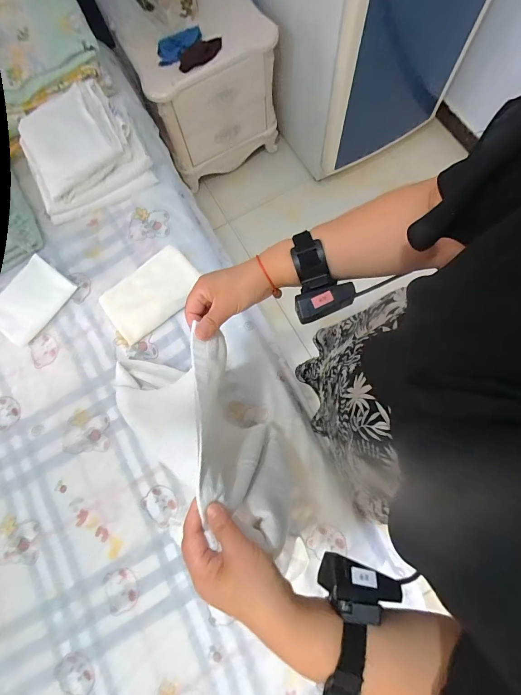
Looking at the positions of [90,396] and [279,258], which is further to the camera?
[90,396]

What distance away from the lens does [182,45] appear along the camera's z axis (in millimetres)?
1000

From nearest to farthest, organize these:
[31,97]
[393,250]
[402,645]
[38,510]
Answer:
[402,645], [393,250], [38,510], [31,97]

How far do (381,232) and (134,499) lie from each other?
2.462ft

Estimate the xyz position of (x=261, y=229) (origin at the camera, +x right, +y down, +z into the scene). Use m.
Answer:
(0.005, -0.558, 1.568)

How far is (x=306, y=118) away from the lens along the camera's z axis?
1.415 metres

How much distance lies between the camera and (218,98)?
1165mm

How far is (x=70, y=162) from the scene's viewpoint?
84.3 centimetres

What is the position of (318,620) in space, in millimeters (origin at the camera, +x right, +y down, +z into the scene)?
(50, 234, 285)

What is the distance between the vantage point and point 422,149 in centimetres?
133.6

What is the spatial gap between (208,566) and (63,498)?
63.8 centimetres

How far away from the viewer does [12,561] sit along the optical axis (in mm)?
742

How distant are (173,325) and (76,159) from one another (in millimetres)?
486

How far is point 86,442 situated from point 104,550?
23.9 cm

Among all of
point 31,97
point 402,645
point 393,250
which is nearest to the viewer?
point 402,645

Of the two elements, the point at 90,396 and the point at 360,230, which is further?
the point at 90,396

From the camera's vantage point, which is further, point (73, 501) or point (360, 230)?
point (73, 501)

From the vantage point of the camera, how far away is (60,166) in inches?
33.36

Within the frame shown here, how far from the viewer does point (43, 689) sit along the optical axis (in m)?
0.694

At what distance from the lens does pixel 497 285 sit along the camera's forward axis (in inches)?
12.72

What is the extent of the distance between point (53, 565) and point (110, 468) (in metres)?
0.232

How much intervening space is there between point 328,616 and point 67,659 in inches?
29.36

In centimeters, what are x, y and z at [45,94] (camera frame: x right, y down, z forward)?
(-58.2, -68.6, 90.1)
